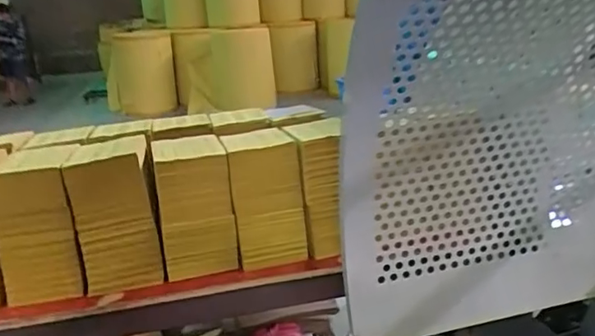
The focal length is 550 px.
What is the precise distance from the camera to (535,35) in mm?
669

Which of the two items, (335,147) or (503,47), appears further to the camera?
(335,147)

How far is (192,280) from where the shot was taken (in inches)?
35.79

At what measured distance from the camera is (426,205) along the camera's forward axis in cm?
78.6

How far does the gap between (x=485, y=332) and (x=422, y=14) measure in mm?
1404

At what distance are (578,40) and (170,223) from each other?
65.7cm

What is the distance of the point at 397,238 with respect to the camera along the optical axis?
0.792 meters

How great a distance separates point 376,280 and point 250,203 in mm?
255

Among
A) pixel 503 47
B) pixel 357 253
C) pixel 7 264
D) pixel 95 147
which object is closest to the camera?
pixel 503 47

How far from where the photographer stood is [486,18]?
24.77 inches

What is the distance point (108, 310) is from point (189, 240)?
0.529 feet

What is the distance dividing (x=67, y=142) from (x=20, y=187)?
16.1 centimetres

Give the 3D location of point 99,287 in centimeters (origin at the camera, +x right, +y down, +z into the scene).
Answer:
(-31.8, 19.3, 89.8)

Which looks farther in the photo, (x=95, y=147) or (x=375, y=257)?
(x=95, y=147)

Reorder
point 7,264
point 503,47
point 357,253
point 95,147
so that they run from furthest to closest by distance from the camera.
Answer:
point 95,147, point 7,264, point 357,253, point 503,47

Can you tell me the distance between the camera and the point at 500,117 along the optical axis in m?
0.744

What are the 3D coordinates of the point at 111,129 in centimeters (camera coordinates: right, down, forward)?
(-34.7, -7.2, 103.4)

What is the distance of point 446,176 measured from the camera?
30.63 inches

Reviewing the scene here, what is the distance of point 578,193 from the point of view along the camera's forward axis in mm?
854

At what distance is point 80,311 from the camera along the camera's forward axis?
2.834 ft

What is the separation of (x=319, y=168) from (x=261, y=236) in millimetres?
153

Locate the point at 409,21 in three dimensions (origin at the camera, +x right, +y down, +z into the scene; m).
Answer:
(0.125, -0.163, 0.601)

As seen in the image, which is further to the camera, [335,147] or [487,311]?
[335,147]
